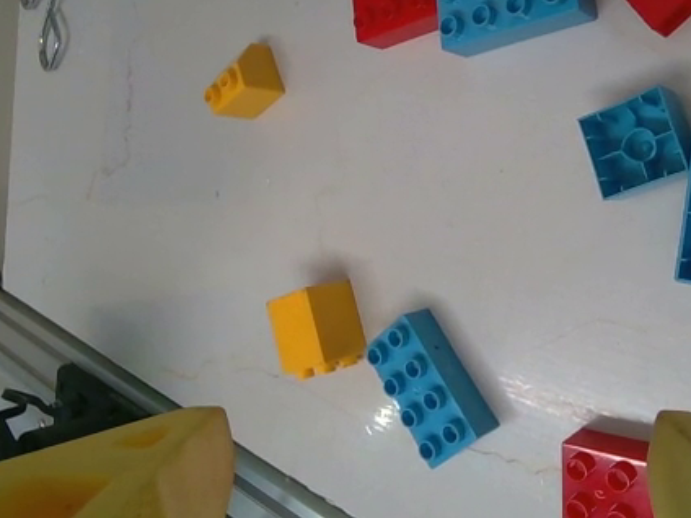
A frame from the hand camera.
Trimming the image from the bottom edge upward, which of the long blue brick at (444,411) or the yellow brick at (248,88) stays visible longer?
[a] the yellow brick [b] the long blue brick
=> a
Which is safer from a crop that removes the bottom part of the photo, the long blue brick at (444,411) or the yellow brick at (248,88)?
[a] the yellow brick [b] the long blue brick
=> a
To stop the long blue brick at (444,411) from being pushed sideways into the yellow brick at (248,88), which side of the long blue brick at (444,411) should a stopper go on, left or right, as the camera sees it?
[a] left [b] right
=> a
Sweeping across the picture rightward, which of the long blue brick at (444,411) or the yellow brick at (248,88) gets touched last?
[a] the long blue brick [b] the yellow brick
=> a
